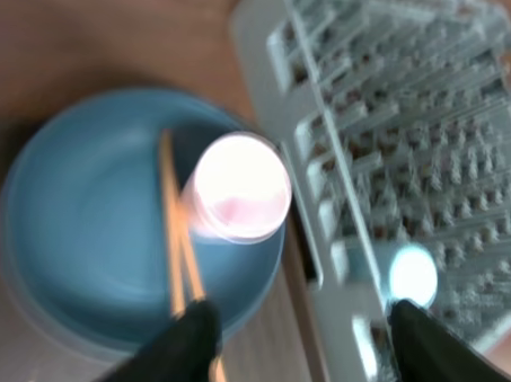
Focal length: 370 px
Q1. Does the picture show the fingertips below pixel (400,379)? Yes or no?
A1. no

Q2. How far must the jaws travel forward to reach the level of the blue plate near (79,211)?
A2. approximately 0.174 m

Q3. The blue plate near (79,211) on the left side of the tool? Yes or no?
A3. yes

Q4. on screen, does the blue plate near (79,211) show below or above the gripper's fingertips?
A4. above

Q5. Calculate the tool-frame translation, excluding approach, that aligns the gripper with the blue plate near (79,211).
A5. left 0.170 m, down 0.068 m

